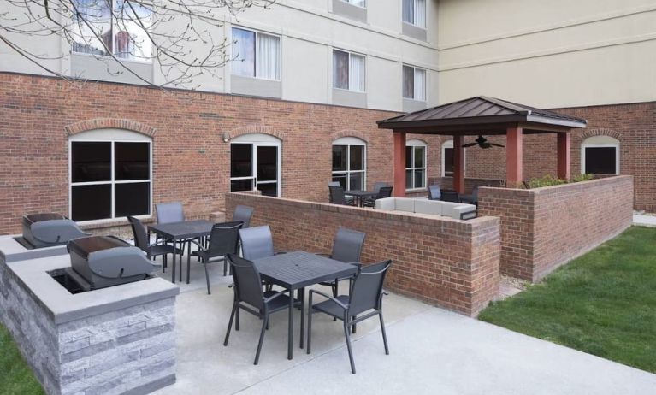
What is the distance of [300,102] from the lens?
14812 millimetres

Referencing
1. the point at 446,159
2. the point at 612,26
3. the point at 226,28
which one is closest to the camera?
the point at 226,28

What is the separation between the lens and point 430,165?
2012 cm

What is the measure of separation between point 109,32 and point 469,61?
14636 millimetres

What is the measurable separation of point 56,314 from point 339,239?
3414mm

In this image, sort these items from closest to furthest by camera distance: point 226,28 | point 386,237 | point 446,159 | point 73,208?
point 386,237 < point 73,208 < point 226,28 < point 446,159

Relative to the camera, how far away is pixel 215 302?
613 centimetres

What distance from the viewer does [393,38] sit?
18.3 metres

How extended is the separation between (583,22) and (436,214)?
1237cm

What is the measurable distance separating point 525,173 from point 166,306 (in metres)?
17.4

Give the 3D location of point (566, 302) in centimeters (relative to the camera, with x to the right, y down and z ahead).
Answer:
(332, 146, 644)

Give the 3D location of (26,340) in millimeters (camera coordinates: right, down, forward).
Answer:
(-2861, 1358, 4387)

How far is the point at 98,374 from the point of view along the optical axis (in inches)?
143

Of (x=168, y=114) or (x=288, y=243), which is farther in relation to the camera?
(x=168, y=114)

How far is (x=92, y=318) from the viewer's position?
3602 millimetres

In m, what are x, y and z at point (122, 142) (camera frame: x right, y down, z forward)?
(-4.79, -1.29, 10.81)

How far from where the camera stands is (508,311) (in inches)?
235

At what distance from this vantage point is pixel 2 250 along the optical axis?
5293 millimetres

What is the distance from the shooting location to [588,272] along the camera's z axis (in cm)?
794

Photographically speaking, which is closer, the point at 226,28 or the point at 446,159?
the point at 226,28

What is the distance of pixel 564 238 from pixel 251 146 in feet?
28.1

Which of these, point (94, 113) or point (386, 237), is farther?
point (94, 113)

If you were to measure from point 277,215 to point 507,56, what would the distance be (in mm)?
14415
